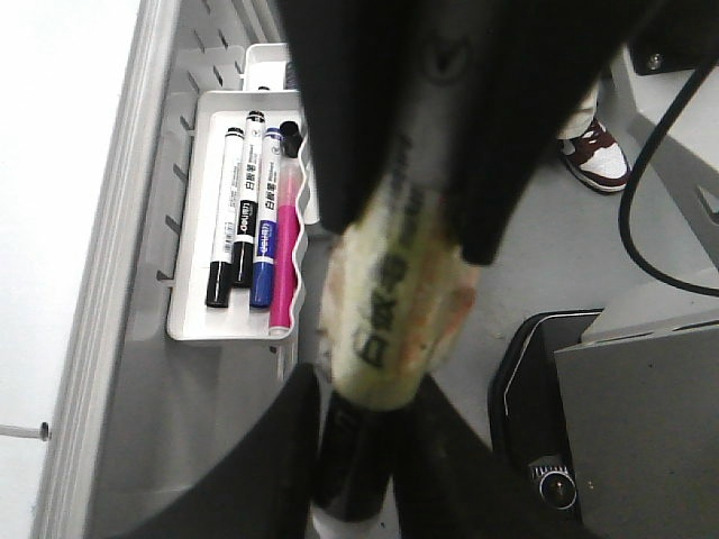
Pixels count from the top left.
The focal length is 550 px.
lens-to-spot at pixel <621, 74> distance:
341 millimeters
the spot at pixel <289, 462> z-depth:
81 millimeters
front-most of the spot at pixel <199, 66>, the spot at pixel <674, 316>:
the spot at pixel <199, 66>
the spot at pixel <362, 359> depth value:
90 millimeters
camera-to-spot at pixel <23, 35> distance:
237 millimeters
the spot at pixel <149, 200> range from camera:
259 millimeters
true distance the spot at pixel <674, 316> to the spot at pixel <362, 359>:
687 millimeters
